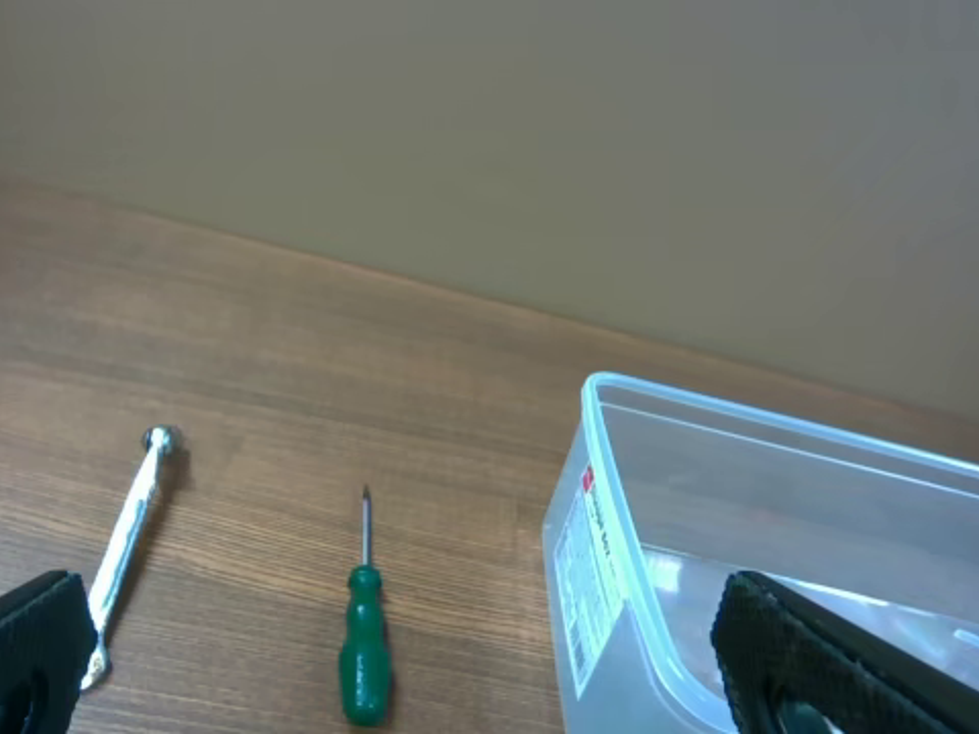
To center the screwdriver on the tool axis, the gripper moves 0.7 in to the left and 5.7 in down.
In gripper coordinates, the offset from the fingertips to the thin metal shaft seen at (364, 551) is 0.9 in to the left, 6.0 in down and 7.2 in forward.
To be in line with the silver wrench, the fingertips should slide 5.0 in to the left.
